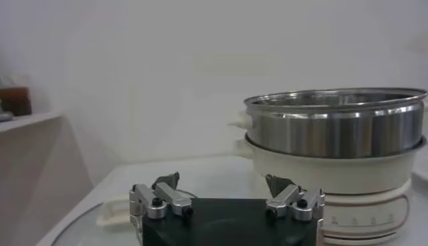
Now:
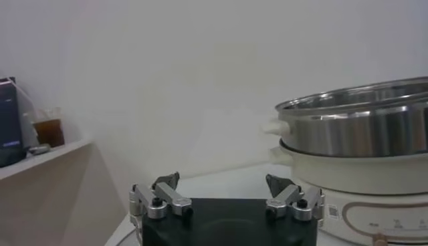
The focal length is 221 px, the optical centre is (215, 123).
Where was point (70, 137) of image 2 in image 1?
[38, 107]
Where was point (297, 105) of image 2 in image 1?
[266, 101]
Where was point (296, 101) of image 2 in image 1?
[266, 97]
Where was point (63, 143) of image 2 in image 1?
[29, 113]
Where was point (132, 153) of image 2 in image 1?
[104, 131]
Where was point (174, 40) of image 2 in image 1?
[158, 19]
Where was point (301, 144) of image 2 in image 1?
[262, 139]
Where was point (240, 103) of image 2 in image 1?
[218, 92]
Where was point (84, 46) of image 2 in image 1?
[60, 12]
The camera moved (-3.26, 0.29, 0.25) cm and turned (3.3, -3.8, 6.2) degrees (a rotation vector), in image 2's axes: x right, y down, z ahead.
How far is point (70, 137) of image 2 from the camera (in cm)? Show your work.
Match in image 1: (38, 107)
Lens distortion: small
Without the rotation = (38, 107) rotated by (-3.3, 3.8, -6.2) degrees = (61, 138)
Disparity in x = 61 - 70 = -9 px, too small to triangulate
Estimated depth ≈ 75.8 cm
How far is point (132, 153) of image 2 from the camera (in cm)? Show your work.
Match in image 1: (104, 131)
Lens distortion: small
Without the rotation = (104, 131) rotated by (-3.3, 3.8, -6.2) degrees = (123, 154)
Disparity in x = 123 - 132 = -9 px, too small to triangulate
Estimated depth ≈ 77.5 cm
